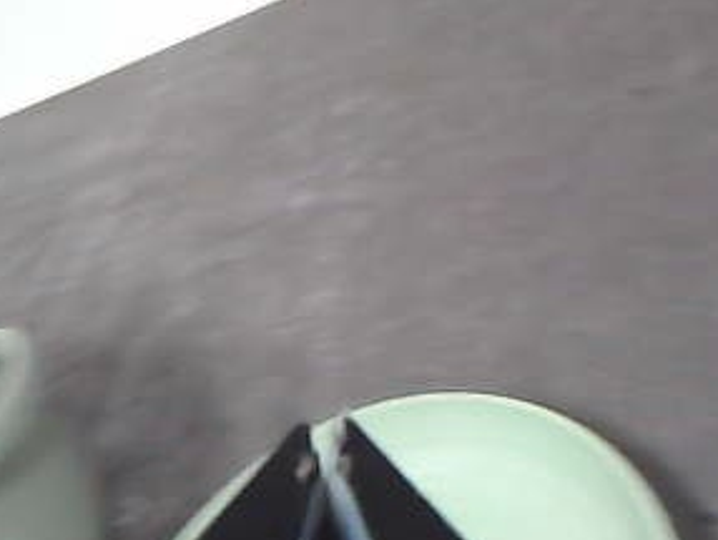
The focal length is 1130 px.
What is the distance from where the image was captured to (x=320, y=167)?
631 millimetres

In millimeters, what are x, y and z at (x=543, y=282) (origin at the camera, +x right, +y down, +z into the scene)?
(77, 5, 474)

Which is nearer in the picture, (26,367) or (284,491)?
(284,491)

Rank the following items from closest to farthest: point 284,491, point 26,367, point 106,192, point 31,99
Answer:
1. point 284,491
2. point 26,367
3. point 106,192
4. point 31,99

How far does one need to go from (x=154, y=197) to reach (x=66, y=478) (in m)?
0.293

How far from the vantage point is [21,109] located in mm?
931

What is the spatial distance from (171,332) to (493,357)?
19.3 centimetres

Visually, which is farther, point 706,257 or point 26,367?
point 706,257

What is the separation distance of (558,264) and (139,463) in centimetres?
20.7

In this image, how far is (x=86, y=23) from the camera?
0.872 meters

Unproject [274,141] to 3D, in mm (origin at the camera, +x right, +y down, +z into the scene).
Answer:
(-51, -77, 678)

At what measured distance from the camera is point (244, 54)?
0.796 metres

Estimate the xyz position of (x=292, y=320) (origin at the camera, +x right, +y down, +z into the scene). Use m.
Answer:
(-0.032, 0.024, 0.539)

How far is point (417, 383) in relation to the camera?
0.466 m

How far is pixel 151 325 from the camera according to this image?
593 mm

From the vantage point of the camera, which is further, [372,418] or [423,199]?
[423,199]

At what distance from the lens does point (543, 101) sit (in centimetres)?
57.2

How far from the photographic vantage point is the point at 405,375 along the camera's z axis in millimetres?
474

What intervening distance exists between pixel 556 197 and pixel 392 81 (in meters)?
0.182

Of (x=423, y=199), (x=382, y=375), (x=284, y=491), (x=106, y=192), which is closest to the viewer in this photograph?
(x=284, y=491)

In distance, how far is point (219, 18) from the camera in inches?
33.80

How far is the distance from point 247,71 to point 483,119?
241mm

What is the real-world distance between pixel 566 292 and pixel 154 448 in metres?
0.199
